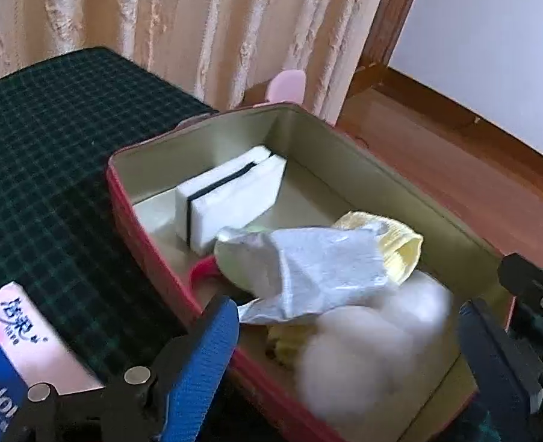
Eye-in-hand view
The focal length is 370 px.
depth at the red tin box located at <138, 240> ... 20.4cm
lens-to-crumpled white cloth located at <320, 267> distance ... 18.2cm
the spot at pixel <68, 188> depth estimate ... 27.4cm
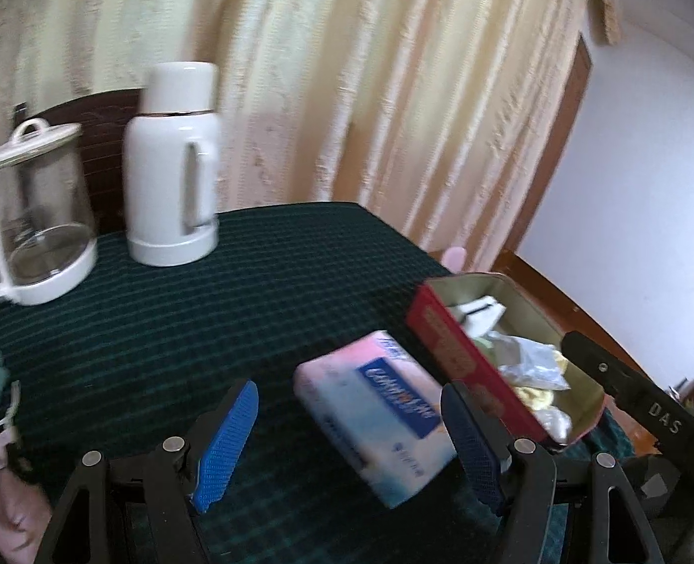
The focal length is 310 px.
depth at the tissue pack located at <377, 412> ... 19.8cm
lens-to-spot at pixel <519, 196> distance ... 131.1cm
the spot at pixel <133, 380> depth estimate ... 20.9cm
